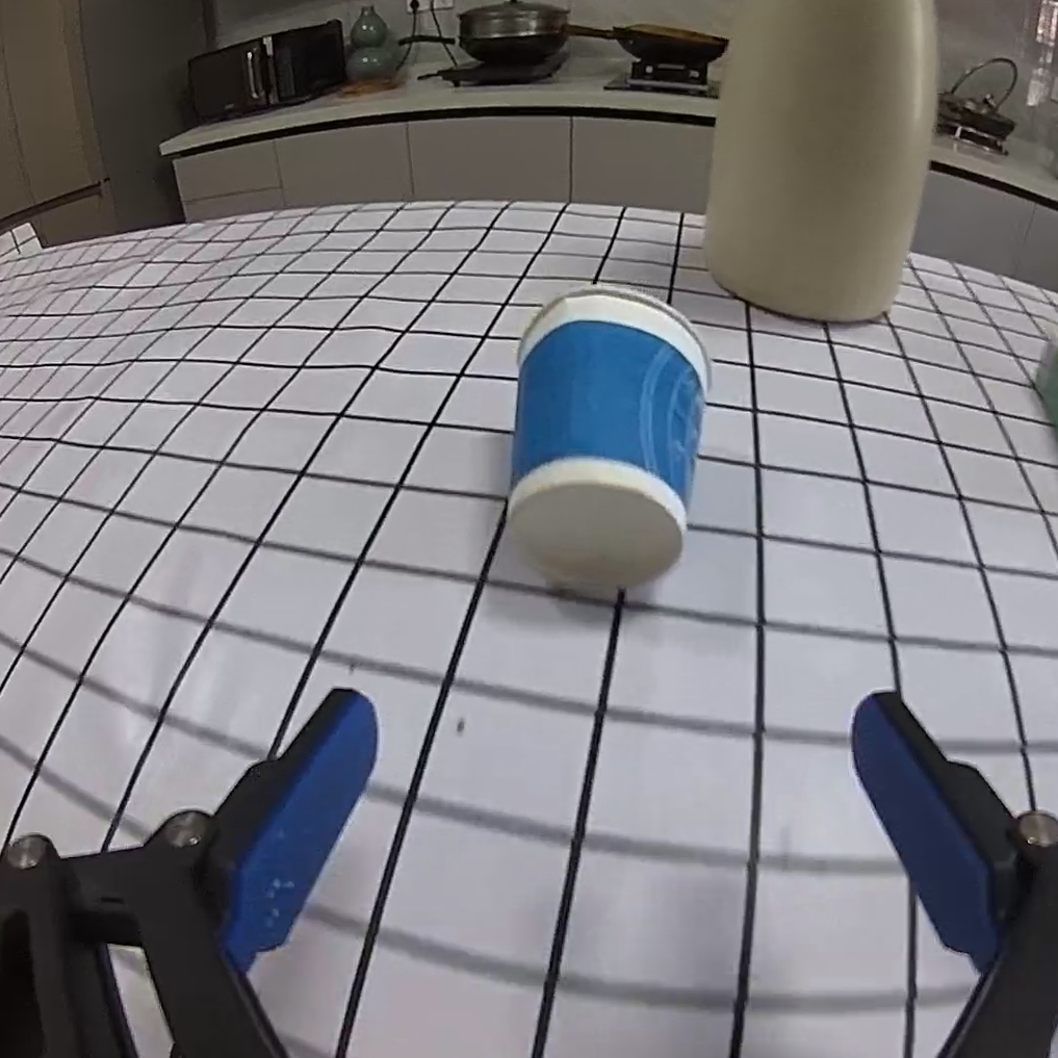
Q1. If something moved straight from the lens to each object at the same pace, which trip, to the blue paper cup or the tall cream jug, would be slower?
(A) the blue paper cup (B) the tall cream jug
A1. B

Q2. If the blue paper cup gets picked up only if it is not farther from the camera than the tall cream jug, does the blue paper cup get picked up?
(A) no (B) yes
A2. B

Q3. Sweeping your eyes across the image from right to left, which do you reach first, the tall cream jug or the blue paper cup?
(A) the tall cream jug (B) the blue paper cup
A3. A

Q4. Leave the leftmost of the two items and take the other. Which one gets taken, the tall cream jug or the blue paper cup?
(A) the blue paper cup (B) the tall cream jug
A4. B

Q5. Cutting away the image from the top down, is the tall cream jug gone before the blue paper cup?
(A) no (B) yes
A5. B

